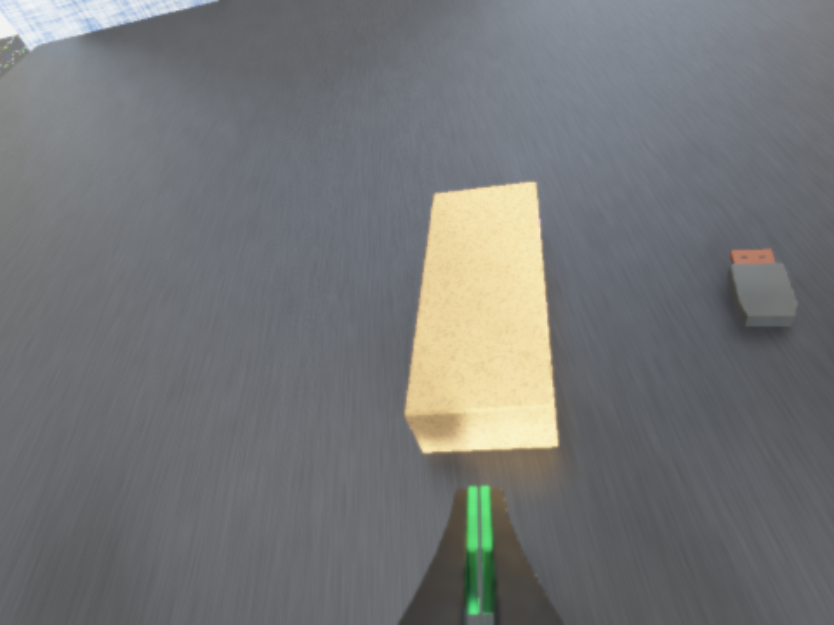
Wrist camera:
Estimate how much forward motion is left before the fingertips come level with the plug.
A. 13 millimeters B. 62 millimeters C. 22 millimeters D. 37 millimeters
B. 62 millimeters

How should I move — left/right, up/down — so the gripper aims at the box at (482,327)?
A. right by 1 millimeter and up by 40 millimeters B. right by 1 millimeter and down by 40 millimeters
A. right by 1 millimeter and up by 40 millimeters

Figure out the three-component gripper-frame offset to the surface at (661,49).
A. left by 117 millimeters, up by 186 millimeters and forward by 230 millimeters B. right by 117 millimeters, down by 186 millimeters and forward by 230 millimeters C. left by 117 millimeters, down by 186 millimeters and forward by 230 millimeters D. right by 117 millimeters, up by 186 millimeters and forward by 230 millimeters
D. right by 117 millimeters, up by 186 millimeters and forward by 230 millimeters

Could you tell me the side and height adjustment to line the gripper up with the plug?
A. right by 100 millimeters and up by 51 millimeters B. left by 100 millimeters and up by 51 millimeters C. right by 100 millimeters and down by 51 millimeters D. left by 100 millimeters and down by 51 millimeters
A. right by 100 millimeters and up by 51 millimeters

